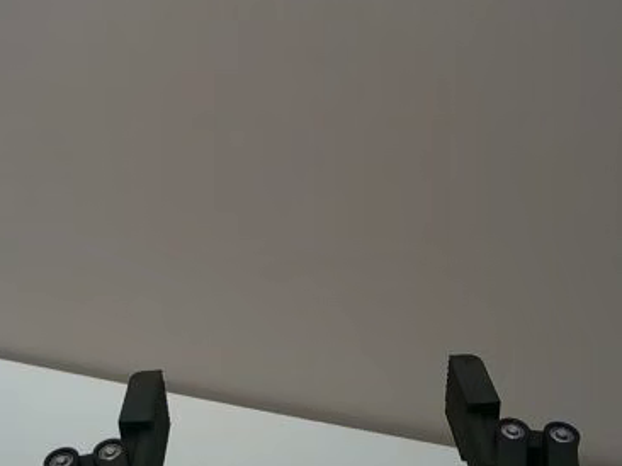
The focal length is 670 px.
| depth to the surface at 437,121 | 37.0 centimetres |
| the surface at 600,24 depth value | 33.7 centimetres |
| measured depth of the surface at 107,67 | 39.4 centimetres |
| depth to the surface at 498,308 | 40.9 centimetres |
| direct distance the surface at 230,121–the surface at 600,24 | 20.6 centimetres |
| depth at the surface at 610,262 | 38.5 centimetres |
